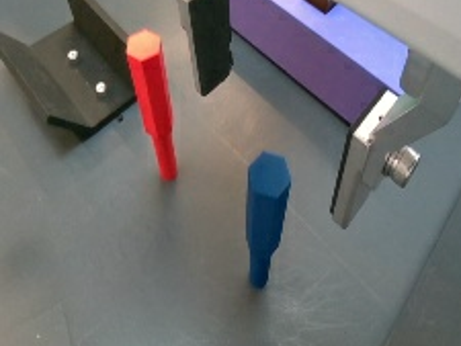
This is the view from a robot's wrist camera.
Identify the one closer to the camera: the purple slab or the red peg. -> In this photo, of the purple slab and the red peg, the one closer to the camera is the red peg.
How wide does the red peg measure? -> The red peg measures 1.9 cm across.
